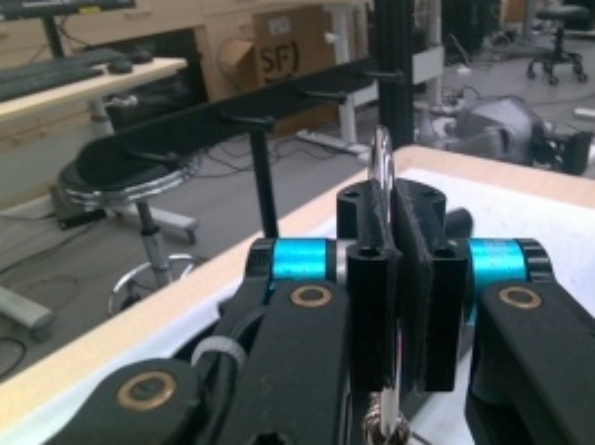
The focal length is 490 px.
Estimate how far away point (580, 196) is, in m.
0.561
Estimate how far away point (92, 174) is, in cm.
24.3
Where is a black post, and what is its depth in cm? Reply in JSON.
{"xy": [397, 112], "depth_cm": 141.4}
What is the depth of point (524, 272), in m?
0.087
